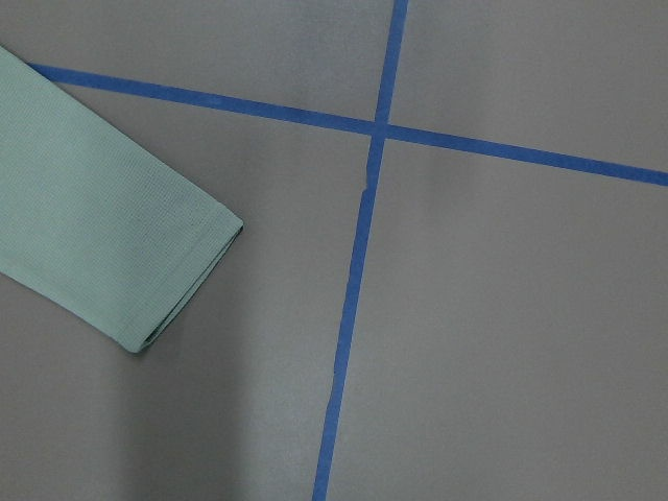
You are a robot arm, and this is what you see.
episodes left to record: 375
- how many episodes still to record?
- There are 375 episodes left to record.
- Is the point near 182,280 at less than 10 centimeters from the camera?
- No.
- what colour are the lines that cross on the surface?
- Dark blue
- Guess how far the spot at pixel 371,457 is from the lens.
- Depth: 36.5 centimeters.
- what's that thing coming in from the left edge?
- It looks like a piece of folded pale green fabric.
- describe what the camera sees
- A pale green piece of folded fabric comes in from the left over a plain grey surface marked with two crossing blue lines.
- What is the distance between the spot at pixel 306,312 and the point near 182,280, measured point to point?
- Somewhere around 9.3 centimeters.
